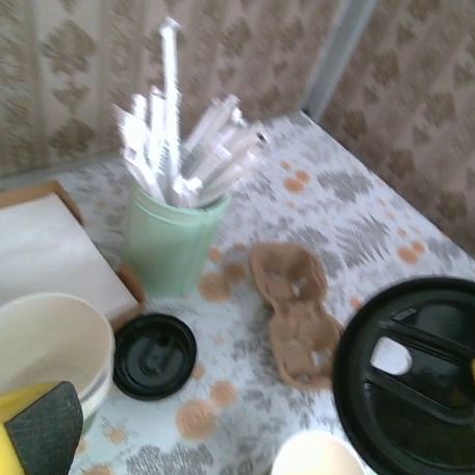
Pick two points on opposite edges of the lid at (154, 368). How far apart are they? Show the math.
True size ≈ 8.7 cm
Edge pixels: (153, 399), (157, 314)
Size in pixels = √((157 − 153)² + (399 − 314)²) = 85 px
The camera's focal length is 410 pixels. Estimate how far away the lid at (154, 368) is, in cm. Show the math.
Depth = focal length × true size ÷ size in pixels = 410 × 8.7 ÷ 85 = 42.0 cm
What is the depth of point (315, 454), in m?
0.363
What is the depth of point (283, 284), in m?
0.581
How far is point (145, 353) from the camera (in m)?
0.432
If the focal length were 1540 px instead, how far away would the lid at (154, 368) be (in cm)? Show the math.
Depth = focal length × true size ÷ size in pixels = 1540 × 8.7 ÷ 85 = 157.6 cm
